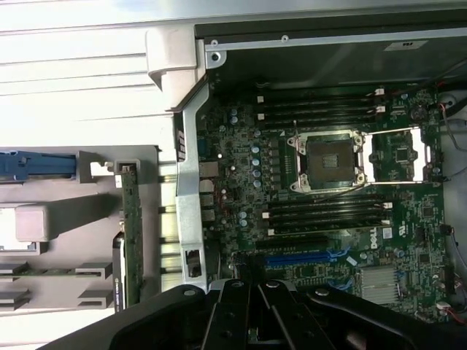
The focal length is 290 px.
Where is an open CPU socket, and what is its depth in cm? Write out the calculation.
Position in the image: (326, 161)
Opposite edges: (357, 130), (361, 186)
Apparent size = √((361 - 357)² + (186 - 130)²) = 56 px
Physical size ≈ 6.9 cm
Depth = focal length · physical size / apparent size = 290 · 6.9 / 56 = 35.7 cm
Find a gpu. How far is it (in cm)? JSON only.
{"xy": [130, 234], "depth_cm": 30.4}
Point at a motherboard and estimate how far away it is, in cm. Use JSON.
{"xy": [241, 167], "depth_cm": 35.0}
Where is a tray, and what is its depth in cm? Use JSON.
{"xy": [73, 211], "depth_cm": 27.1}
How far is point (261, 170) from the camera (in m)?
0.350
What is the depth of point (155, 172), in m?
0.365
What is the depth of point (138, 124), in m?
0.367
